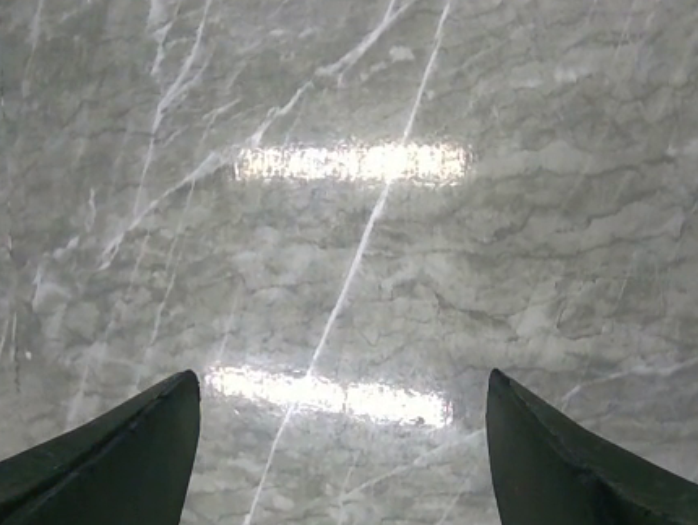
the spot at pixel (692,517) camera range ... 0.066 m.
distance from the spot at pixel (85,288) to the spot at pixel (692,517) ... 0.284 m.
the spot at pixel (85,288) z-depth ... 0.300 m.
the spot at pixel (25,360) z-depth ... 0.318 m.
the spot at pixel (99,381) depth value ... 0.300 m.
